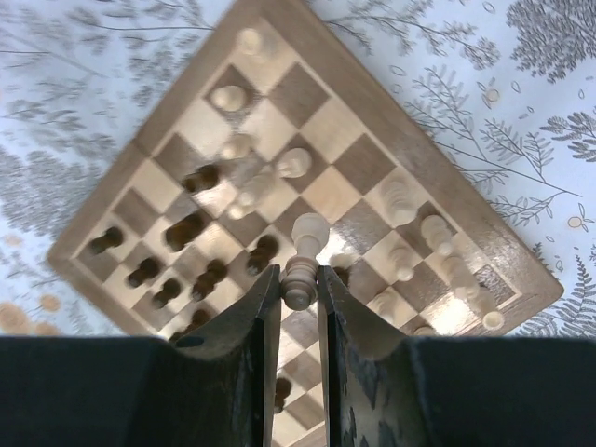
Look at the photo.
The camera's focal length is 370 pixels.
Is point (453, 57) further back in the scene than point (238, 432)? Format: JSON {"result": true}
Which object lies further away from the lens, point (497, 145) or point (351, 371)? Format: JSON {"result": "point (497, 145)"}
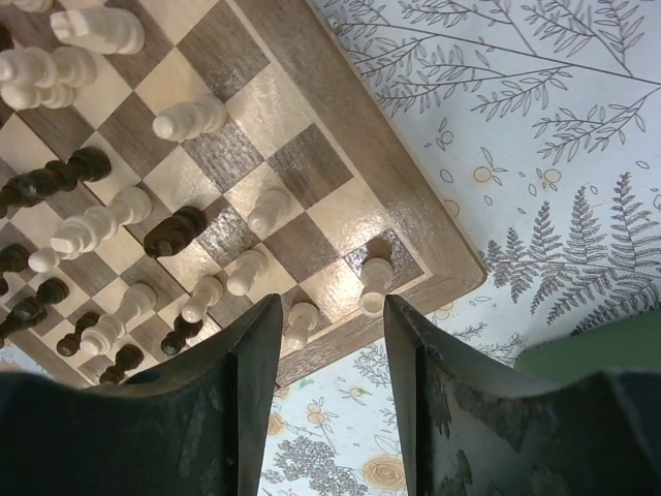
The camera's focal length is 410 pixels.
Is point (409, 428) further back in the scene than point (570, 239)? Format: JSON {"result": false}
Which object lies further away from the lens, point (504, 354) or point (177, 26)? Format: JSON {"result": "point (504, 354)"}
